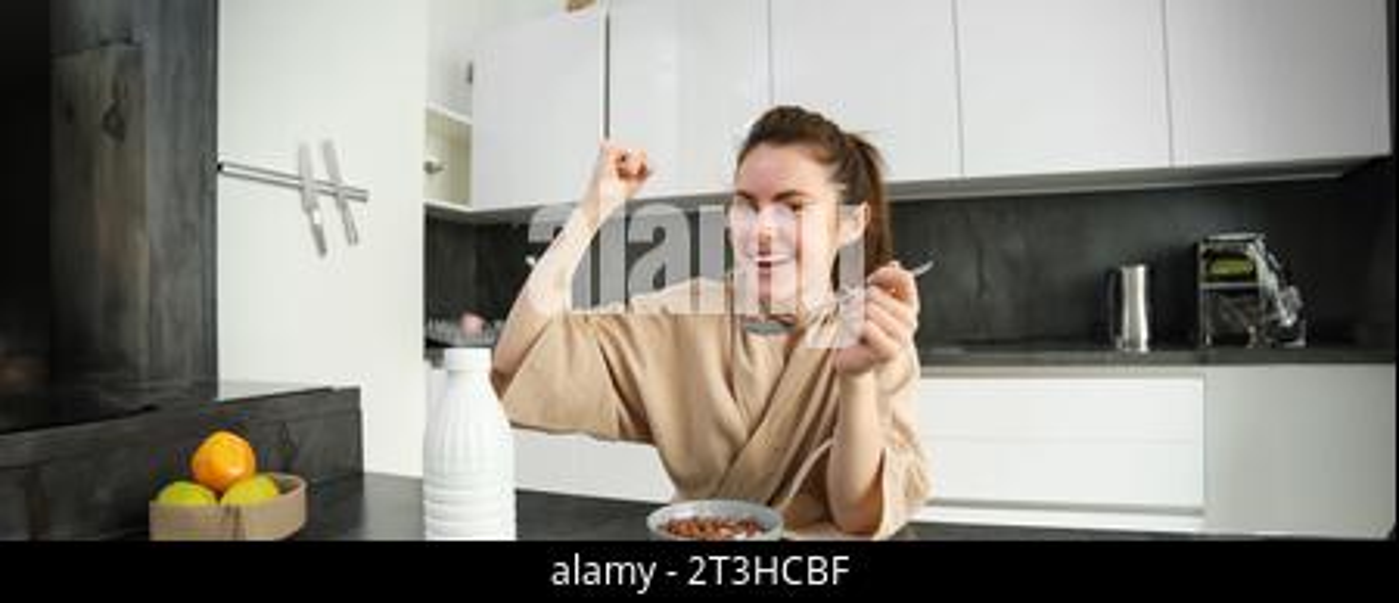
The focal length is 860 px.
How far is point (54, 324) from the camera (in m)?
1.582
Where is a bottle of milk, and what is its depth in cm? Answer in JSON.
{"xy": [467, 455], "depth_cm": 90.8}
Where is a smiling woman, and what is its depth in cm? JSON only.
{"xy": [729, 368], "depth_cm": 138.3}
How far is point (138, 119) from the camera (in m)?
1.542
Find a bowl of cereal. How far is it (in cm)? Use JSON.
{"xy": [716, 520], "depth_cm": 95.7}
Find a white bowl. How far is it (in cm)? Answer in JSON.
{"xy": [719, 514], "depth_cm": 97.2}
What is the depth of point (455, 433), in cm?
90.2
